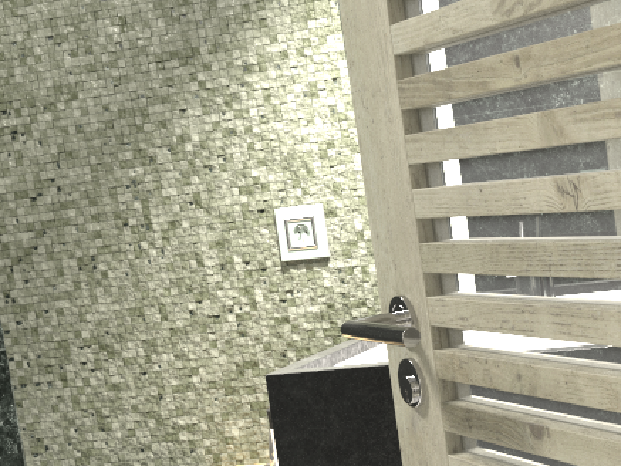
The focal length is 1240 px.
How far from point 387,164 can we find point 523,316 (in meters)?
0.34

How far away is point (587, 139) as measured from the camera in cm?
115

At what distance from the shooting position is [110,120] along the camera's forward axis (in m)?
3.32

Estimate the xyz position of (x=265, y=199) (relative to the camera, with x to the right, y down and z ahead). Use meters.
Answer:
(-0.10, -0.08, 3.15)

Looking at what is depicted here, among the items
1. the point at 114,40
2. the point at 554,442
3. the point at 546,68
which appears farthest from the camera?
the point at 114,40

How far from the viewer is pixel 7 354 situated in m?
3.51

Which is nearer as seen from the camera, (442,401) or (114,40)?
(442,401)

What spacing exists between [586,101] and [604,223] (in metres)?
0.12

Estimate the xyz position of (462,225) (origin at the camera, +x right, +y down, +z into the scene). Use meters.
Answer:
(0.17, -0.01, 1.46)

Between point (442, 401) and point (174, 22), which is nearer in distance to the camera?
point (442, 401)

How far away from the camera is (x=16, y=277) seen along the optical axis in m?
3.48

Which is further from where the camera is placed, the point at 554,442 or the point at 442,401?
the point at 442,401

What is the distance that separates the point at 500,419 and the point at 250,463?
1.92 m

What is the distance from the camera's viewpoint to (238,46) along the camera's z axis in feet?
10.3

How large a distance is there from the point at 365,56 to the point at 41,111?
1.94m

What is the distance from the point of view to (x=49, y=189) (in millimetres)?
3411

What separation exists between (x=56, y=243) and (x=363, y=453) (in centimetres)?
129

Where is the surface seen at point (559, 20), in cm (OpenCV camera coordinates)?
(24, -21, 121)

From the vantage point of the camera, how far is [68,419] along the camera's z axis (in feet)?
11.3

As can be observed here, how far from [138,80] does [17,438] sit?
3.28ft

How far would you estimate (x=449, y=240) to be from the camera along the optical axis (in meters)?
1.49

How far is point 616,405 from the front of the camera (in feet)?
3.82

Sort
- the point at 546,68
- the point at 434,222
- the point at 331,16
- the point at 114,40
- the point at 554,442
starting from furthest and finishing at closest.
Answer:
the point at 114,40 > the point at 331,16 > the point at 434,222 > the point at 554,442 > the point at 546,68
